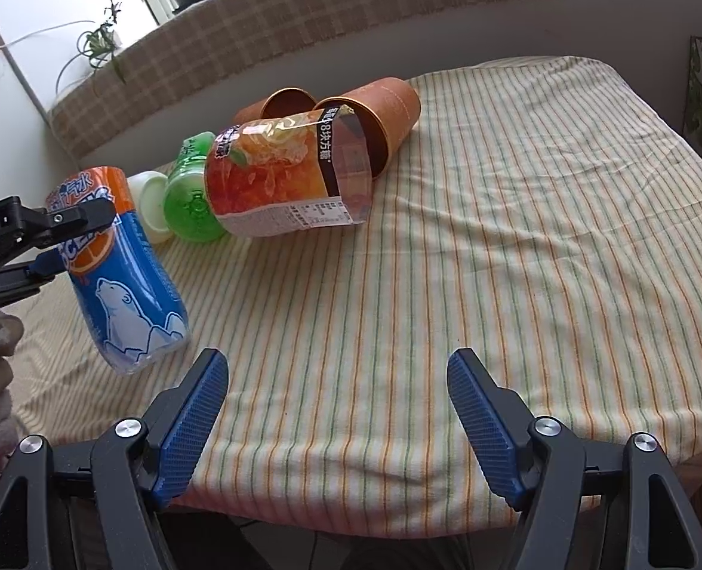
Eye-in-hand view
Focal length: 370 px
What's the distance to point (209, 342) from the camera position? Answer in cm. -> 22.4 cm
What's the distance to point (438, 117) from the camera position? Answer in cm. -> 30.6 cm
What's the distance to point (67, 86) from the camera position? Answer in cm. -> 52.9 cm
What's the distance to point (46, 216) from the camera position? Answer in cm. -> 13.6 cm
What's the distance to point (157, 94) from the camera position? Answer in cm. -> 48.4 cm
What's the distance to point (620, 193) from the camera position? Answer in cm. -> 18.6 cm
